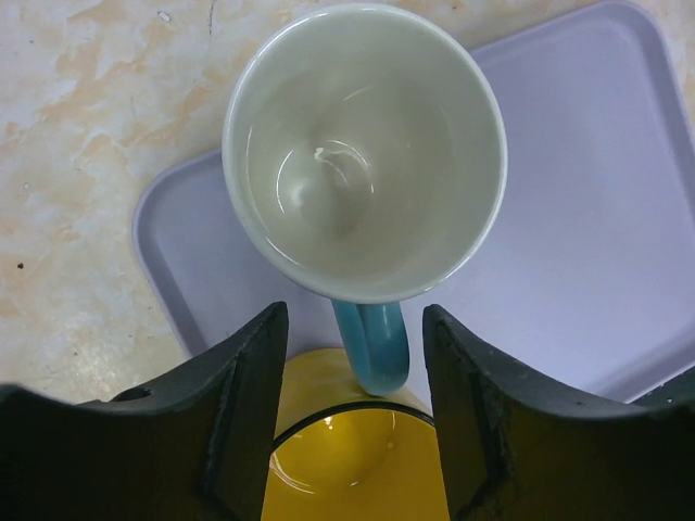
(1) Kindly provide the distance between the spot at pixel (180, 338) and the spot at pixel (11, 366). Answer in inches.
Solution: 3.0 inches
(2) Kindly provide the distance between the spot at pixel (30, 232) and the spot at pixel (65, 289). Answer in inches.
Solution: 1.2 inches
(3) Kindly provide the distance between the spot at pixel (449, 261) and the spot at pixel (356, 344). Answer in inches.
Solution: 1.5 inches
(4) Distance of the spot at pixel (30, 232) from the lens in inches?
Solution: 7.7 inches
(5) depth from camera for the spot at pixel (356, 344)
Answer in inches.
Solution: 5.3 inches
(6) is the spot at pixel (180, 338) nearer to camera compared to the spot at pixel (449, 261)
Return a boolean.
Solution: false
(7) does the spot at pixel (11, 366) exceed 20 inches in distance from the camera
Return a boolean.
Solution: false
(8) depth from camera for the spot at pixel (321, 315)
Answer in inches.
Solution: 8.7 inches
